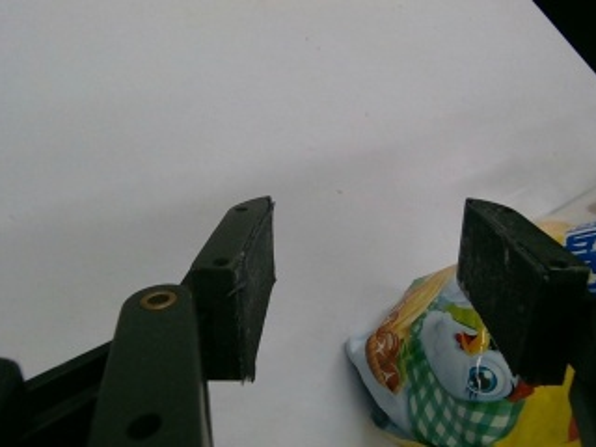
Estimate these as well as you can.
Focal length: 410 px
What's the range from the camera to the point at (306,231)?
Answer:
24.5 cm.
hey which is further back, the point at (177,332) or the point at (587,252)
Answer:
The point at (587,252).
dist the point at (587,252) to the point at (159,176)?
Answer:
20.5 cm.
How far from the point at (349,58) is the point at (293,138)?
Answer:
11.4 cm.
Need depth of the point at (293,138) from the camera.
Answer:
27.6 cm.
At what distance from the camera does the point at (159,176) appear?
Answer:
22.7 cm.
